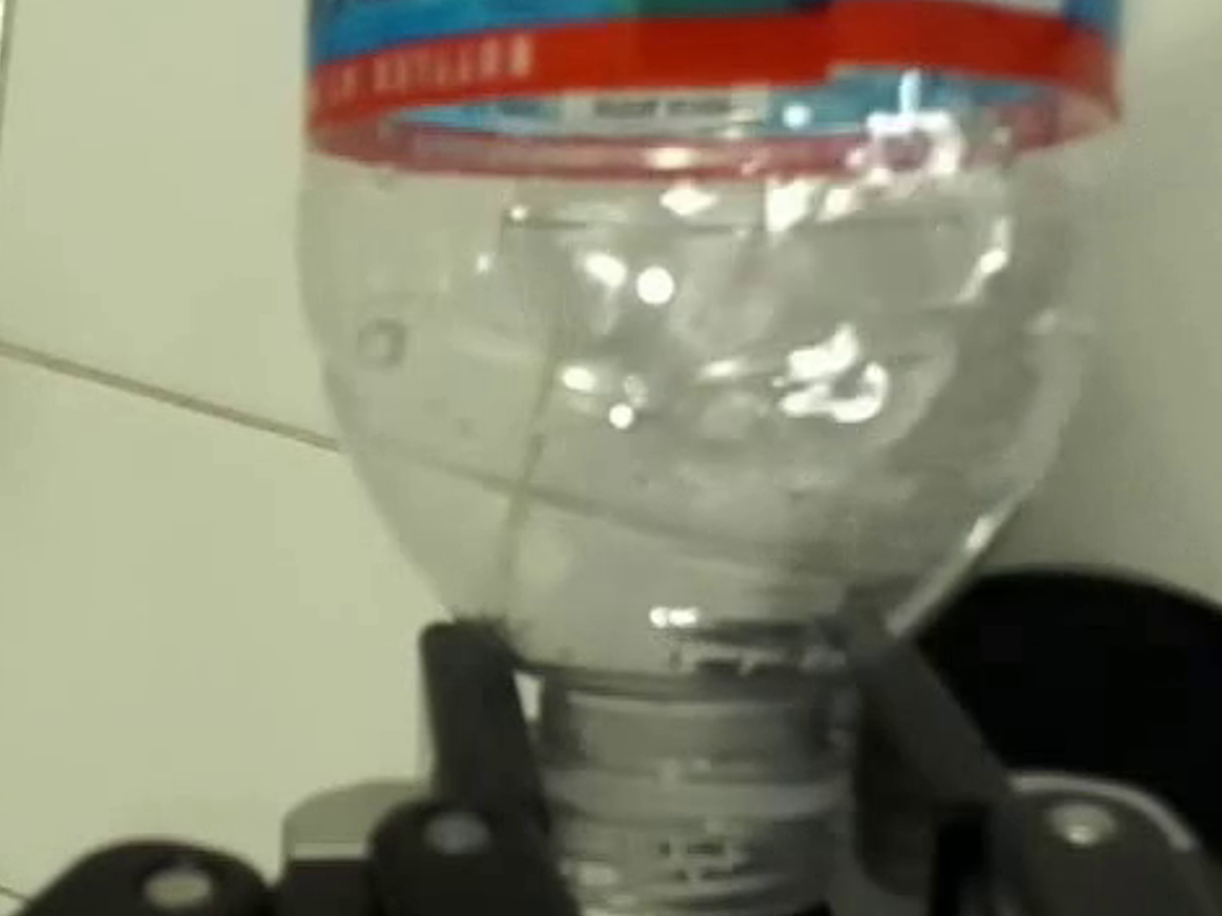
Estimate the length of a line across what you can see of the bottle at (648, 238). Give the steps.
Real size ≈ 6.1 cm
Endpoints: (299, 233), (1077, 246)
Size in pixels = √((1077 − 299)² + (246 − 233)²) = 778 px
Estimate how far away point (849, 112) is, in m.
0.136
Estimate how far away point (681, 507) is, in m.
0.147
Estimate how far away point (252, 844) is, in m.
0.357
